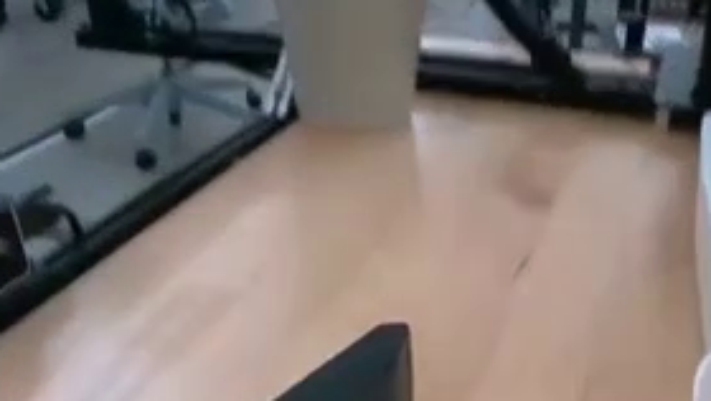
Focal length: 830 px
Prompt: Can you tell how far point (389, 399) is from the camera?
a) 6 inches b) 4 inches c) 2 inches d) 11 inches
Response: b)

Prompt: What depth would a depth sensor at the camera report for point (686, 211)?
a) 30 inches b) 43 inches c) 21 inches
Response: c)

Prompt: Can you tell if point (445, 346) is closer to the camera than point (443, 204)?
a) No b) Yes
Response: b)

